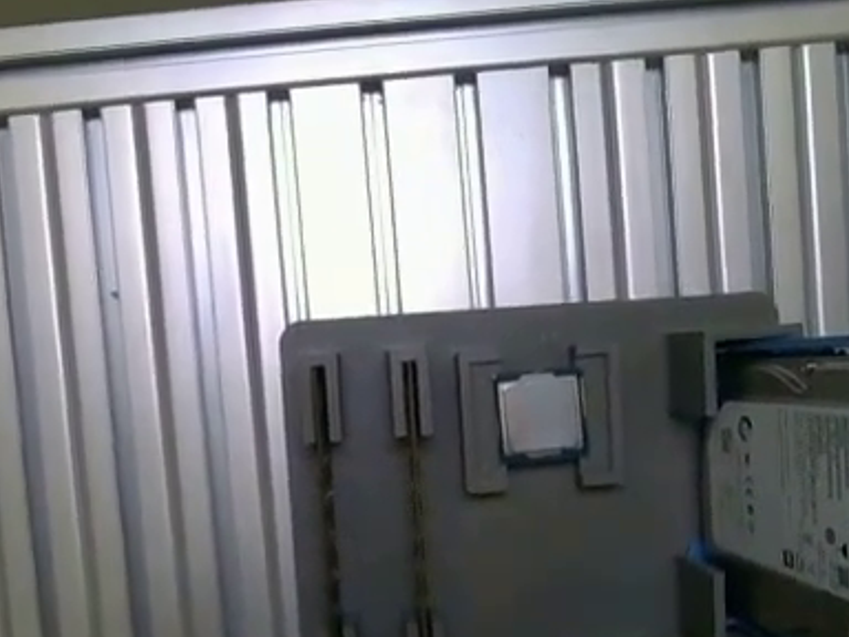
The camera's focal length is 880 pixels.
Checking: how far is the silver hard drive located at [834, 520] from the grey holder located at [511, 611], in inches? Estimated: 5.4 in.
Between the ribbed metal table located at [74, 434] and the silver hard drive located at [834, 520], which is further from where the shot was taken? The more distant is the ribbed metal table.
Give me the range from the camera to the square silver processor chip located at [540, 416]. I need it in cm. That's 35.0 cm.
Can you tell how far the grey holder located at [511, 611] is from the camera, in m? 0.366 m.
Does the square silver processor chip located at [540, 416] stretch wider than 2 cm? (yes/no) Yes
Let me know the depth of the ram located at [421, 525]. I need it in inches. 14.2 in from the camera.
